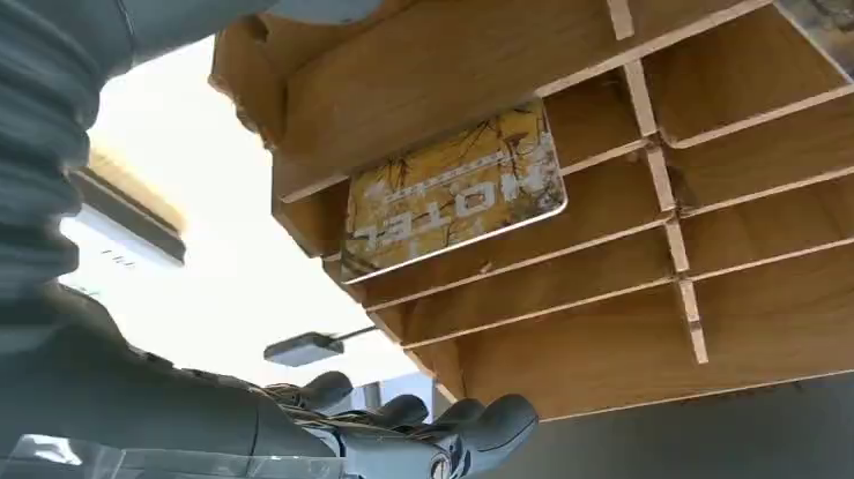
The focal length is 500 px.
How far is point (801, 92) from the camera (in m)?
0.111
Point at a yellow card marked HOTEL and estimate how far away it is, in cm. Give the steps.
Location: (455, 191)
Endpoints: (345, 224), (554, 152)
Size in the image = sqrt((554 - 345)^2 + (224 - 152)^2) = 221 px
Actual size ≈ 5.4 cm
Depth = focal length * actual size / size in the image = 500 * 5.4 / 221 = 12.2 cm
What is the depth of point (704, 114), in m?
0.120
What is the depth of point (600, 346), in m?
0.211
